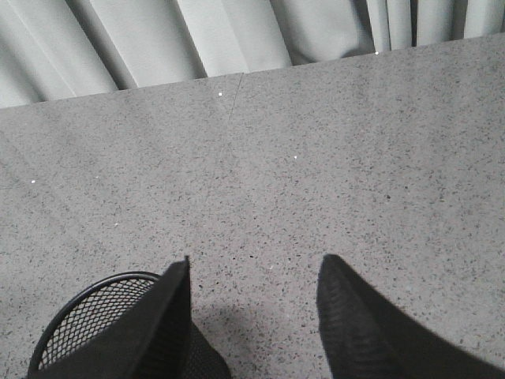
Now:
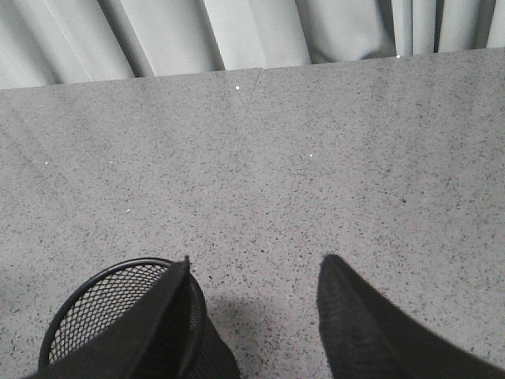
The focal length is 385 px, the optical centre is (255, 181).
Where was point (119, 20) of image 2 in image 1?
[98, 34]
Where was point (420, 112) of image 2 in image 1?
[400, 107]
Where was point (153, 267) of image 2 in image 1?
[138, 281]
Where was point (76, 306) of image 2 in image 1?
[63, 325]
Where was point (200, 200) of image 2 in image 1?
[188, 209]
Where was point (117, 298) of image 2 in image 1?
[104, 315]
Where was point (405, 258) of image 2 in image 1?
[391, 254]
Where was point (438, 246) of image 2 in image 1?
[424, 240]
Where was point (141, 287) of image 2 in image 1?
[128, 301]
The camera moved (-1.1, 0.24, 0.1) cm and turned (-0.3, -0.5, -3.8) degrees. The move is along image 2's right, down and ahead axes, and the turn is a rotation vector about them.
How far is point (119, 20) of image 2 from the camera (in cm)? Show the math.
In image 1: (98, 34)
Lens distortion: small
With the camera's turn undone = (98, 34) rotated by (0.3, 0.5, 3.8) degrees = (112, 22)
Parallax in x = 112 − 119 = -7 px, too small to triangulate
Estimated depth ≈ 58.4 cm
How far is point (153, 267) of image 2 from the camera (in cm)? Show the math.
In image 1: (138, 281)
Lens distortion: small
With the camera's turn undone = (138, 281) rotated by (0.3, 0.5, 3.8) degrees = (136, 271)
Parallax in x = 136 − 153 = -17 px
Pixels from centre = 136 − 255 = -119 px
Depth = (focal length × move right − pixels from centre × move ahead) / parallax = (385 × (-1.1) − (-119) × 0.1) / (-17) = (-423.5 − (-11.9)) / (-17) = -411.6 / (-17) = 24.2 cm
